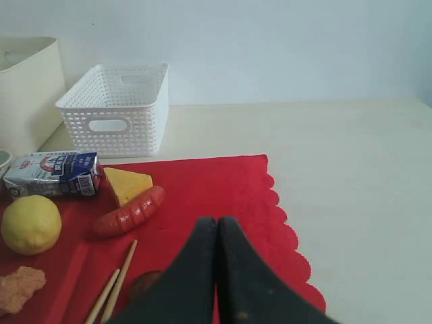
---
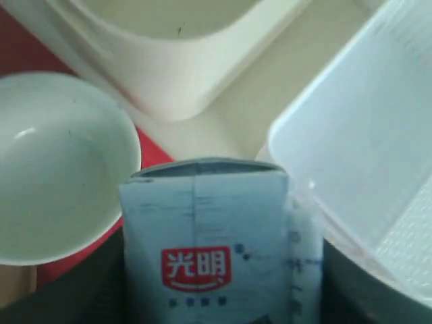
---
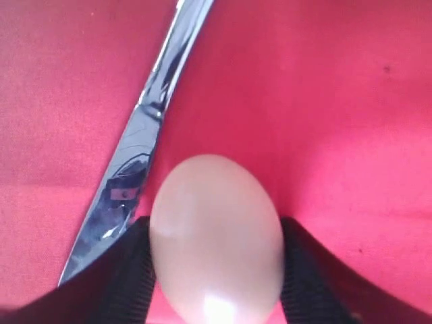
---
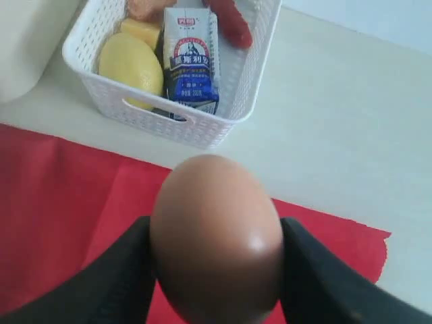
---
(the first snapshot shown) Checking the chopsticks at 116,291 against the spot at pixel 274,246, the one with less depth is the chopsticks at 116,291.
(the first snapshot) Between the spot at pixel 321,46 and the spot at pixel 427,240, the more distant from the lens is the spot at pixel 321,46.
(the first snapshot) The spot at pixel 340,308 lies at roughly 30.0 cm from the camera.
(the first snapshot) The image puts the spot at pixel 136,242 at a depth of 36.2 cm.
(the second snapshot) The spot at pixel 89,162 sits 27.4 cm from the camera.
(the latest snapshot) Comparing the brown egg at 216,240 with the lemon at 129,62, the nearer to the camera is the brown egg.
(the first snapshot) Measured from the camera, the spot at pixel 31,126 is 51.1 cm away.
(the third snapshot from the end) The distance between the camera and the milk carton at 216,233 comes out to 7.6 cm.
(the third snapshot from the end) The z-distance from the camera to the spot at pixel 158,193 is 7.6 cm.
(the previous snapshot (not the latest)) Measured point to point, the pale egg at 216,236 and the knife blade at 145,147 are 4.4 cm apart.
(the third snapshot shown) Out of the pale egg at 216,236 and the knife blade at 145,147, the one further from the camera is the knife blade.
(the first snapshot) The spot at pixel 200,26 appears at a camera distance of 61.6 cm.
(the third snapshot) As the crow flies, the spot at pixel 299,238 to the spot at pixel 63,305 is 6.3 cm.
